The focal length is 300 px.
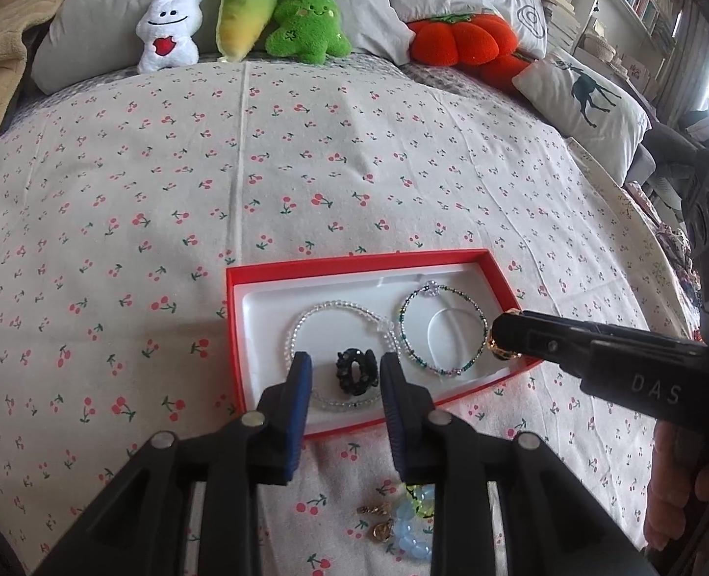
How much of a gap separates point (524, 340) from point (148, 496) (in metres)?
0.15

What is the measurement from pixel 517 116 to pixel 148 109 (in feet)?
1.93

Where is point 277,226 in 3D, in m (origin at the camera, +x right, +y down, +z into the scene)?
(-0.061, -0.049, 0.232)

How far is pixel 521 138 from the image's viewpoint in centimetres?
41.4

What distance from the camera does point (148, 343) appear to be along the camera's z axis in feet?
0.52

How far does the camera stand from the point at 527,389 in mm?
207

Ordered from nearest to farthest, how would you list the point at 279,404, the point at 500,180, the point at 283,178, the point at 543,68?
the point at 279,404 → the point at 283,178 → the point at 500,180 → the point at 543,68

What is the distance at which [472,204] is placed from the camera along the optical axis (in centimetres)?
32.1

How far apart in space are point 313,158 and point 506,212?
0.24 meters

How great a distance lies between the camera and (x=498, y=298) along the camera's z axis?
199mm

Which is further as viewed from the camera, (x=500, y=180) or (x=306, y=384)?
(x=500, y=180)

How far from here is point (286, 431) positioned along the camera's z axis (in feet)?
0.24

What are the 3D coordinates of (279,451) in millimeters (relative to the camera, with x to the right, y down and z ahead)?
(-19, 42, 68)

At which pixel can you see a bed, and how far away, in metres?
[309,149], 0.290 metres

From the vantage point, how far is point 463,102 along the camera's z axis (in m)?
0.44

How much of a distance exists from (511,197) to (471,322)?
25.6 cm

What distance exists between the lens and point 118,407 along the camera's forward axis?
0.13 metres

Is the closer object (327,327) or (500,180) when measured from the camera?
(327,327)
